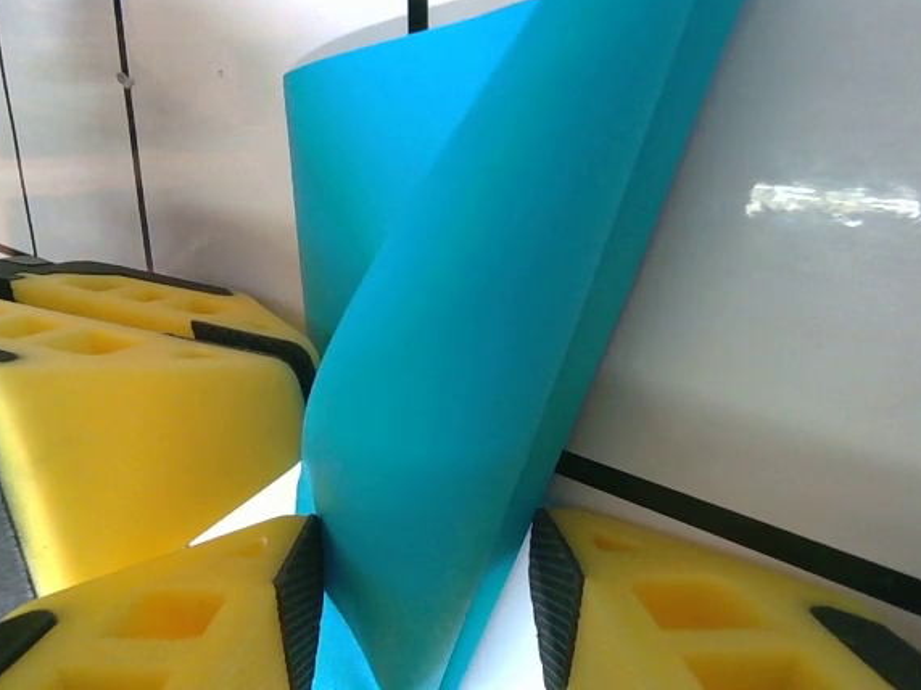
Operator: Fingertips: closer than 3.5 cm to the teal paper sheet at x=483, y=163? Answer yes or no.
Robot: no
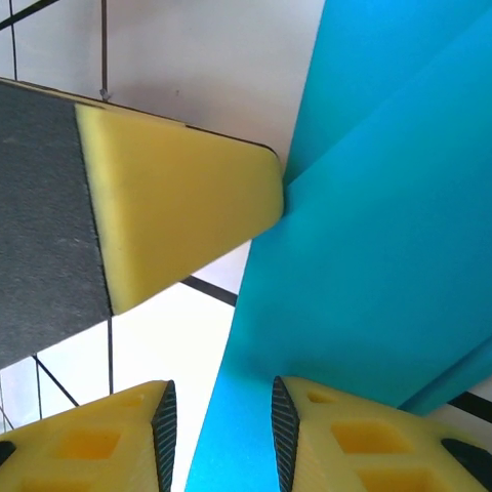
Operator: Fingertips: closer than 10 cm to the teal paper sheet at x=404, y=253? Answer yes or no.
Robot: yes
